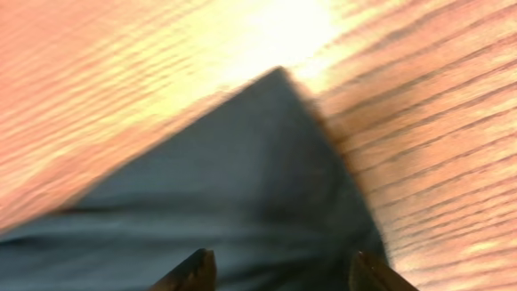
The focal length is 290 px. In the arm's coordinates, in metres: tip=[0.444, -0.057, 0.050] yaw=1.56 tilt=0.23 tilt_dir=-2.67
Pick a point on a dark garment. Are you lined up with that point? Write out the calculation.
Dark garment: at (240, 190)
Spot straight below the gripper: (294, 202)
Gap right in the image ≈ -0.028 m
Gap up in the image ≈ 0.004 m
Image right, in the arm's axes = (cos(yaw), sin(yaw)) = (cos(1.56), sin(1.56)) = (0.011, 1.000)
Image up, in the arm's axes = (-sin(yaw), cos(yaw)) = (-1.000, 0.011)
Move = gap right · image right + gap up · image up = -0.028 · (0.011, 1.000) + 0.004 · (-1.000, 0.011) = (-0.004, -0.028) m
New position = tip + move = (0.444, -0.057) + (-0.004, -0.028) = (0.440, -0.085) m
Distance to move = √((-0.004)² + (-0.028)²) = 0.028 m
Lined up (within 0.02 m)? 0.028 ≥ 0.02, so no
